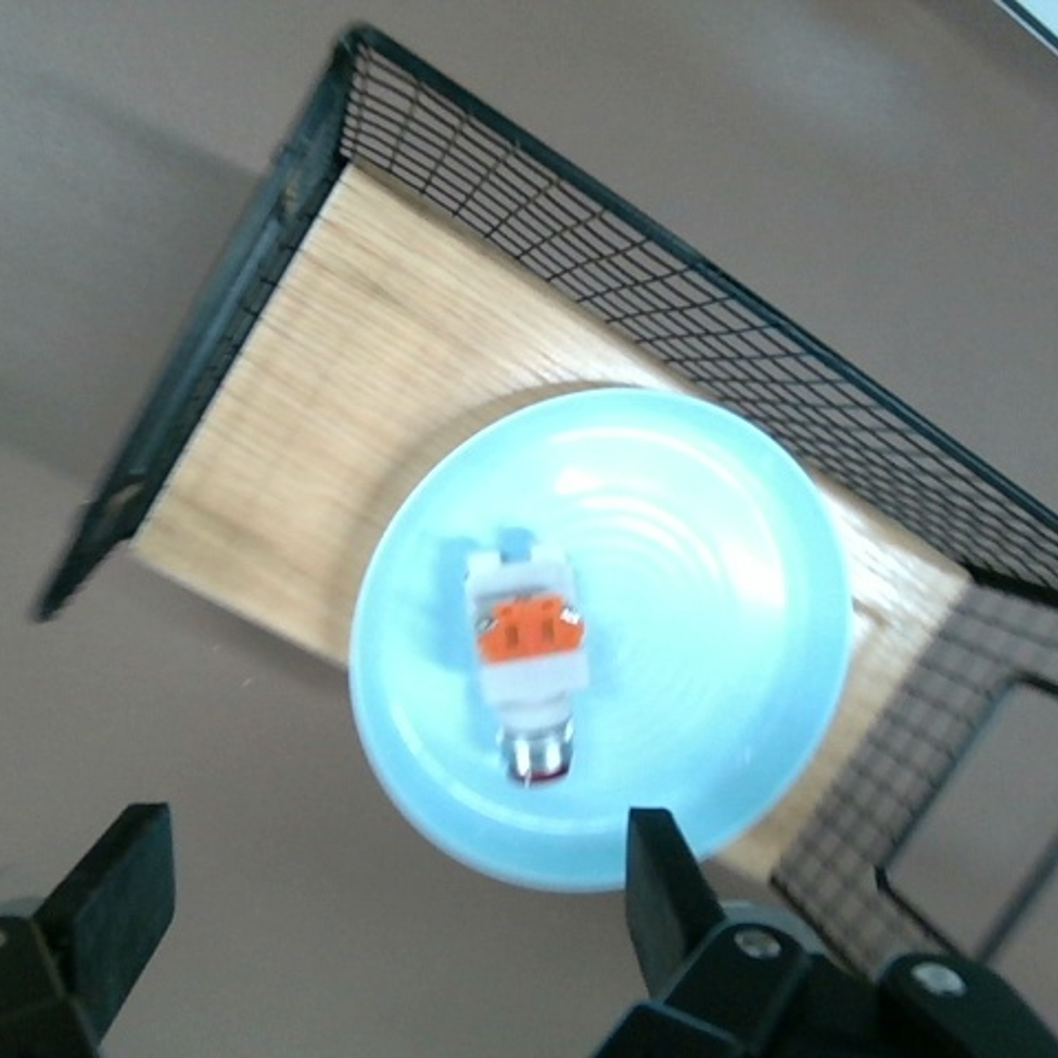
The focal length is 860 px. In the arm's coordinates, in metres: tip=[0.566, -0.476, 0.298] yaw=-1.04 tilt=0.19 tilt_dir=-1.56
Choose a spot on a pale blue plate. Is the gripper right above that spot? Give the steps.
Pale blue plate: at (697, 538)
Where the gripper would land: (360, 661)
Offset right in the image: about 0.125 m
Offset up in the image: about 0.032 m
Image right, in the arm's axes = (cos(yaw), sin(yaw)) = (cos(-1.04), sin(-1.04)) = (0.506, -0.862)
Image up, in the arm's axes = (-sin(yaw), cos(yaw)) = (0.862, 0.506)
Move = offset right * image right + offset up * image up = 0.125 * (0.506, -0.862) + 0.032 * (0.862, 0.506) = (0.091, -0.092) m
Target = tip + move = (0.566, -0.476) + (0.091, -0.092) = (0.657, -0.568) m
Distance to move = sqrt(0.091^2 + (-0.092)^2) = 0.129 m
Lined up (within 0.02 m)? 0.129 >= 0.02, so no
